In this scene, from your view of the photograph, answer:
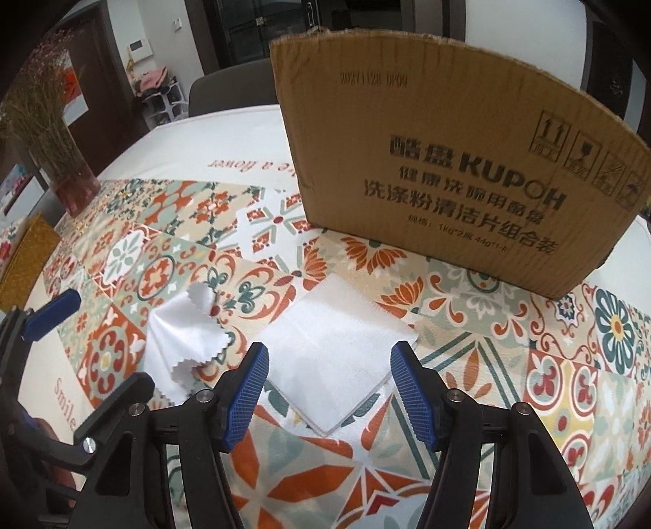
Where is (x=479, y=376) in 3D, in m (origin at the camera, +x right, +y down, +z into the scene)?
(0.094, 0.060, 0.129)

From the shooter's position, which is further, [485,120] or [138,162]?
[138,162]

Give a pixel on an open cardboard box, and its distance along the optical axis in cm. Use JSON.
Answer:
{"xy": [448, 163], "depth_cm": 10.9}

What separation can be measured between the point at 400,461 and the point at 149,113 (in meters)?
2.269

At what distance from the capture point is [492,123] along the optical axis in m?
0.079

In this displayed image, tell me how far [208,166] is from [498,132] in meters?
0.356

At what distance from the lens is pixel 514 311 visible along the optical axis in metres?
0.148

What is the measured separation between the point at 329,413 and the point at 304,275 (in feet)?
0.322

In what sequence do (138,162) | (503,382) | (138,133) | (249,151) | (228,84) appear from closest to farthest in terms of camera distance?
(503,382) < (249,151) < (138,162) < (228,84) < (138,133)

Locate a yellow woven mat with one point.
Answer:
[28,256]

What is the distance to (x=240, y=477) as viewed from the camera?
0.109m

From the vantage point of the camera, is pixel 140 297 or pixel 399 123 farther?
pixel 140 297

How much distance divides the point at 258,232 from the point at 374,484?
0.687ft

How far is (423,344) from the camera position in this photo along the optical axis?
146 mm

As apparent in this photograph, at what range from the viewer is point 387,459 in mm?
111

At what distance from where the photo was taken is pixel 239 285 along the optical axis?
18.5cm

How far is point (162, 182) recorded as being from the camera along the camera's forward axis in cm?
31.4

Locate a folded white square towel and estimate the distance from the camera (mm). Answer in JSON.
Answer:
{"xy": [334, 354], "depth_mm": 145}

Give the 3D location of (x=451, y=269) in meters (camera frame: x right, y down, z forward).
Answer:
(0.092, -0.008, 0.174)

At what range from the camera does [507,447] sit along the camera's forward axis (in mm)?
52
